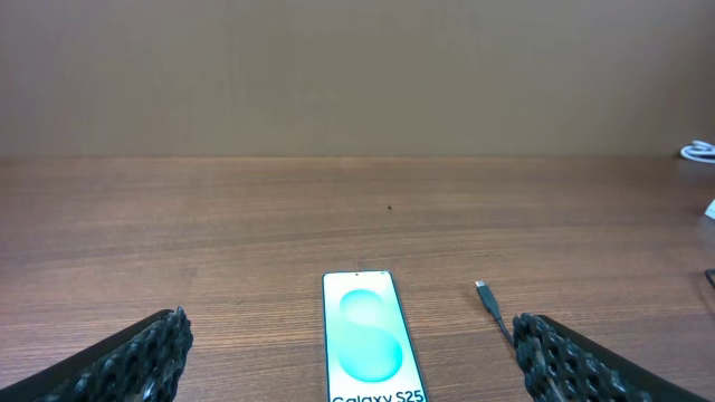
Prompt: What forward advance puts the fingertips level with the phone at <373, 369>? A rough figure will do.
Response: 11 cm from the fingertips.

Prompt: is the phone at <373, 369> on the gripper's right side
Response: yep

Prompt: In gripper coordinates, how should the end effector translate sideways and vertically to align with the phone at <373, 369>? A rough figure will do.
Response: It's 1 cm right and 16 cm down.

